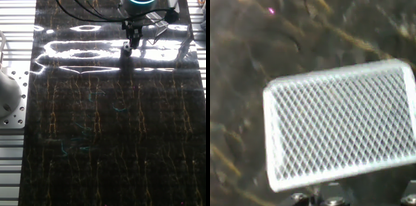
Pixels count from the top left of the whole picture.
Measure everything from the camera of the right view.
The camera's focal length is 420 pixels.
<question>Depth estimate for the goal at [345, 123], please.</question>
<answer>Close to 13.2 in.</answer>
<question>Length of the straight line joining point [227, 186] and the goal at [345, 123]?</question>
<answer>Straight line: 4.2 in.</answer>
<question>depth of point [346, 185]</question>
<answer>That's 13.7 in.</answer>
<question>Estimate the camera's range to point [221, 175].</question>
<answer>About 13.9 in from the camera.</answer>
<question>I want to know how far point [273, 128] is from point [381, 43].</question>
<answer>It's about 4.2 in.</answer>
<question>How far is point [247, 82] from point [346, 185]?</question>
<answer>Roughly 4.6 in.</answer>
